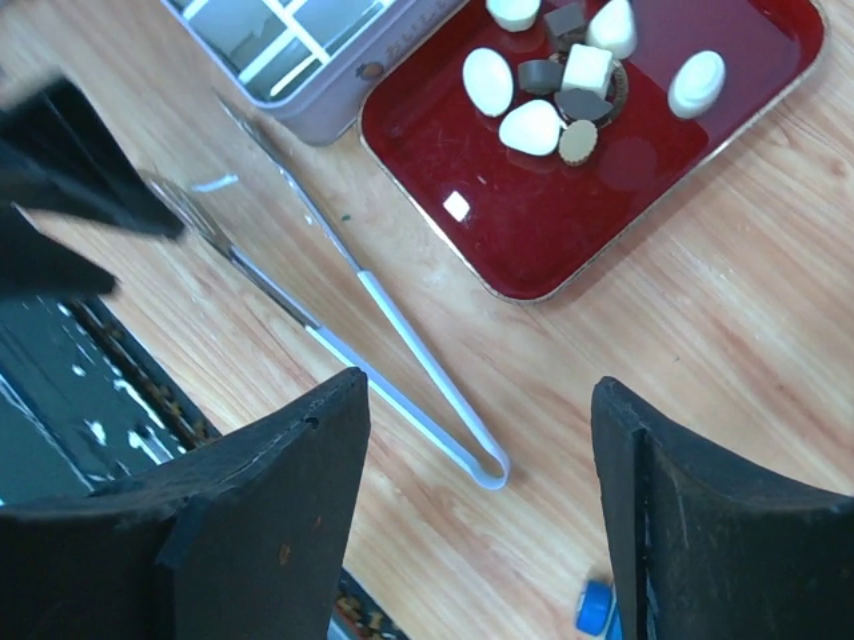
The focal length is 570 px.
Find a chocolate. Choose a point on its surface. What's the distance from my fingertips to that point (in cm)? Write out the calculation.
Where the fingertips would meet: pixel (478, 386), depth ≈ 14.9 cm
Chocolate: pixel (579, 103), depth ≈ 32.8 cm
Ahead = object depth - fingertip depth = 32.8 - 14.9 = 17.9 cm
Right of the fingertips ≈ 5.1 cm
Down from the fingertips ≈ -14.1 cm
Straight-line distance = √(ahead² + right² + down²) = √(17.9² + 5.1² + (-14.1)²) = 23.4 cm
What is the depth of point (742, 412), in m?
0.321
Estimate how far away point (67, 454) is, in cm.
37.3
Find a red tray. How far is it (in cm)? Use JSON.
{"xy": [529, 214], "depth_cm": 34.2}
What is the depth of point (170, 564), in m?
0.063
